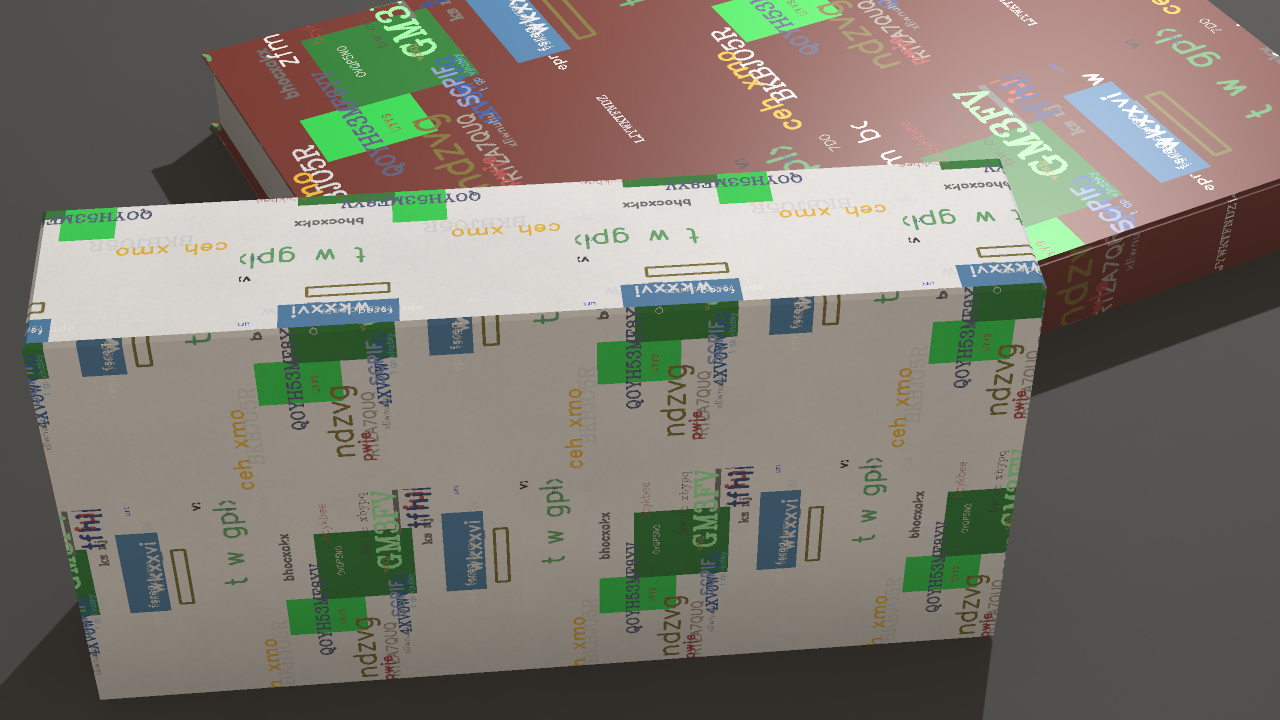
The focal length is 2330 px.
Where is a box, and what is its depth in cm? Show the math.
Location: (534, 422)
Endpoints: (46, 457), (1029, 402)
Size in pixels = √((1029 - 46)² + (457 - 402)²) = 985 px
True size ≈ 17.5 cm
Distance = focal length · true size / size in pixels = 2330 · 17.5 / 985 = 41.4 cm
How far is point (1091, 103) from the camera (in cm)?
56.6
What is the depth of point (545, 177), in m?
0.542
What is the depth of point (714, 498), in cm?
43.1
